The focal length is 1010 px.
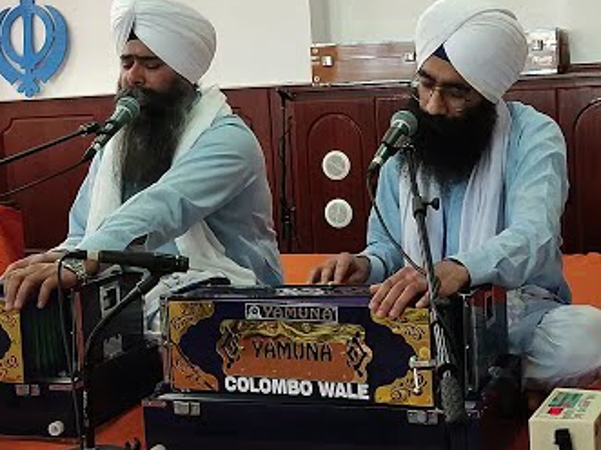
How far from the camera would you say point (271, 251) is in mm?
3150

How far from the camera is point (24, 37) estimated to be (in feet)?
24.1

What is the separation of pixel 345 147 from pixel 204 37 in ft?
8.39

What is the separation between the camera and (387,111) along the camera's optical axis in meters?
5.45

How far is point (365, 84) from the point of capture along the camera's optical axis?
5.60 metres

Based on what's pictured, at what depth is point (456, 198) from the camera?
2586mm

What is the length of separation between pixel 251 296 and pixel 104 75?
536 cm

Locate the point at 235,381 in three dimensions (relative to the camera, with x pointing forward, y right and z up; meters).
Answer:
(2.15, -0.13, -0.33)

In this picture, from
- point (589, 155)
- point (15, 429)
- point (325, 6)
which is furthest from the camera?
point (325, 6)

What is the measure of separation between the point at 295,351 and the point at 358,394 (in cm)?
16

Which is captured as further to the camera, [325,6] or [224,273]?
[325,6]

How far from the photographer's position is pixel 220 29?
21.1 feet

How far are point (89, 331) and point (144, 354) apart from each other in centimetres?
33

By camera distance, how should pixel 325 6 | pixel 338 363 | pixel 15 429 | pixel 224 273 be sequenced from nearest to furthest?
1. pixel 338 363
2. pixel 15 429
3. pixel 224 273
4. pixel 325 6

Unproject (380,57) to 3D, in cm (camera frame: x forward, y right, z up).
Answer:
(564, 45, 94)

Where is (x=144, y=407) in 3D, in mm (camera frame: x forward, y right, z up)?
(2247, -334, -394)

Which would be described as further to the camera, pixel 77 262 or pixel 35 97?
pixel 35 97

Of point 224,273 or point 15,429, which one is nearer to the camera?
point 15,429

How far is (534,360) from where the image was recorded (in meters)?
2.40

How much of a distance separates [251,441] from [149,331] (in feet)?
2.22

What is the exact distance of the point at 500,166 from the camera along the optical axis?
2494mm

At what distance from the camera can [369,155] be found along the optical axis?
5538mm

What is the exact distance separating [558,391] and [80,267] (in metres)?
1.07
